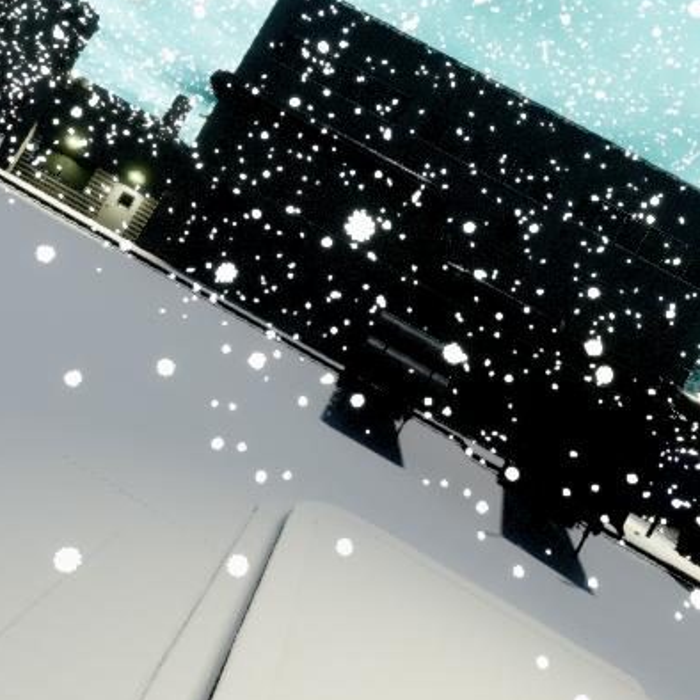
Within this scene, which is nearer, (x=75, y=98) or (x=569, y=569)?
(x=569, y=569)

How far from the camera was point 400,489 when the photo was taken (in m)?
12.5

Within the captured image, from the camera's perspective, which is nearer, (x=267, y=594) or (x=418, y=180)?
(x=267, y=594)

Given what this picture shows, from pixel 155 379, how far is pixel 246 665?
679cm

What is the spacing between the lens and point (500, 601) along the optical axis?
27.8ft

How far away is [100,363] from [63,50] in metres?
65.5

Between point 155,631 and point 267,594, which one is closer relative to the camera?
point 155,631

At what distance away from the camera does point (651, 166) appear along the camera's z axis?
25.0m

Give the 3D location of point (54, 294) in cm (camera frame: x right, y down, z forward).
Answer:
(-620, -125, 1202)

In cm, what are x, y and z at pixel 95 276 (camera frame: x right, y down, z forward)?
(-717, -217, 1603)

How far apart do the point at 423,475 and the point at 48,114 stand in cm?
2446

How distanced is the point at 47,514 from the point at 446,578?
5.22m

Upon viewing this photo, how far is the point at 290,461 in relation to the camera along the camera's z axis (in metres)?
10.3

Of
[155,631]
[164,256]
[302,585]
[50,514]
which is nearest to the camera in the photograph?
[155,631]

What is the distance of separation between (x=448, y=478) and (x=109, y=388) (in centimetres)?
1017

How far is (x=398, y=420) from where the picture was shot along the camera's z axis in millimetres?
21328

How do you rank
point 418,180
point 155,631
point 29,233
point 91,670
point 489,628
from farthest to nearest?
point 418,180, point 29,233, point 489,628, point 155,631, point 91,670

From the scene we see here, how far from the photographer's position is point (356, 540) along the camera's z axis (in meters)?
7.76

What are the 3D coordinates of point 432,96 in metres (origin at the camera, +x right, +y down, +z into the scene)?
(3.89, -11.92, 25.12)

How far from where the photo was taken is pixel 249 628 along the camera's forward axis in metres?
4.82

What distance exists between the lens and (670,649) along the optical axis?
40.2 feet

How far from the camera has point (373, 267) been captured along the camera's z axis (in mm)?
25996

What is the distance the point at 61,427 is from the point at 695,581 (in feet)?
75.7
